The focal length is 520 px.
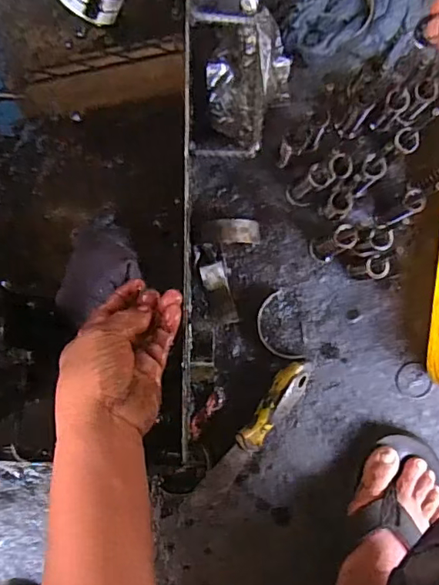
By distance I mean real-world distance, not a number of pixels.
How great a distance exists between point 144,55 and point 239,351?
0.31 metres

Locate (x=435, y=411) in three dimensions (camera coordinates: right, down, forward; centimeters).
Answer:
(23.3, 13.0, 54.6)

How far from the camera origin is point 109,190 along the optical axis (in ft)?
1.78

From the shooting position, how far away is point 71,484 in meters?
0.29

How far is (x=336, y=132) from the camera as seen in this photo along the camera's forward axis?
570 millimetres

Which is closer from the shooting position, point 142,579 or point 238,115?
point 142,579

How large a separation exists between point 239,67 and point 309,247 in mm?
189

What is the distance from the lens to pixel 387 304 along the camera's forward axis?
559 mm

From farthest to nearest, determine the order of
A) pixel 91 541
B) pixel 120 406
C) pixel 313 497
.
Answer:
pixel 313 497 → pixel 120 406 → pixel 91 541

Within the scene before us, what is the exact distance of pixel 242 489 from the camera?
53.6 cm

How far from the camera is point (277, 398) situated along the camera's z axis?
1.689 ft

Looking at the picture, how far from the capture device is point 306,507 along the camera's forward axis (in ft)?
1.73

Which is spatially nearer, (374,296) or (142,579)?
(142,579)

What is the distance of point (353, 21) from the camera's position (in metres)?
0.55

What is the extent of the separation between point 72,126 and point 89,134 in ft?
0.06

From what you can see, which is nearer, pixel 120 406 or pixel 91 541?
pixel 91 541

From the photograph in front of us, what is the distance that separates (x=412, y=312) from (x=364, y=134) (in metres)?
0.19

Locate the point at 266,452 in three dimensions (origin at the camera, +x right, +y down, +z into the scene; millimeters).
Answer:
(51, 173, 538)

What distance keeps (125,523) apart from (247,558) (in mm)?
301

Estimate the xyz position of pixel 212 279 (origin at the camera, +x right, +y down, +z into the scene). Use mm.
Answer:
(-7, -11, 541)

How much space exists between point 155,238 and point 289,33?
244mm

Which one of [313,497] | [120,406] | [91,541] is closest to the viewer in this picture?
[91,541]

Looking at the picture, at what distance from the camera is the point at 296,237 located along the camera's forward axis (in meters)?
0.56
